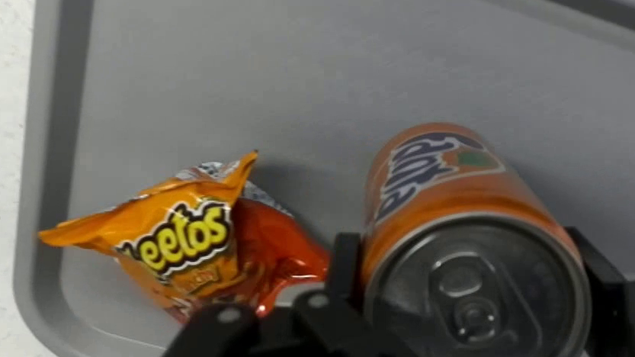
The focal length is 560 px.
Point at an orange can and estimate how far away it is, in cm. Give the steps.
Position in the image: (475, 282)
Edge pixels: (363, 253), (578, 253)
Size in the image = 578 - 363 = 215 px
True size ≈ 5.3 cm
Distance = focal length × true size / size in the image = 560 × 5.3 / 215 = 13.8 cm
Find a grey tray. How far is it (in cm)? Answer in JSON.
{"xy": [285, 44], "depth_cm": 27.5}
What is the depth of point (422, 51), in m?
0.28
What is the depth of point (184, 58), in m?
0.28
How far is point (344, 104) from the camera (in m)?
0.29
